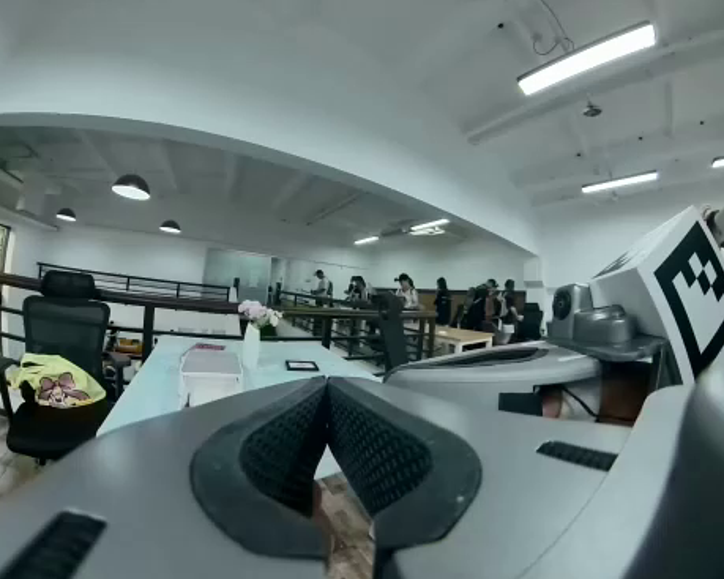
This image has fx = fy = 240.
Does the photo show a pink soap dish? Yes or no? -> no
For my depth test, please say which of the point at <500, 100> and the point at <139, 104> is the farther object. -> the point at <500, 100>
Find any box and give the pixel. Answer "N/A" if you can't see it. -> <212, 376>
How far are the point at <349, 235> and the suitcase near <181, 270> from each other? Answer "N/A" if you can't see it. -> N/A
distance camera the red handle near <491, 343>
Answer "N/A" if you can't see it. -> N/A
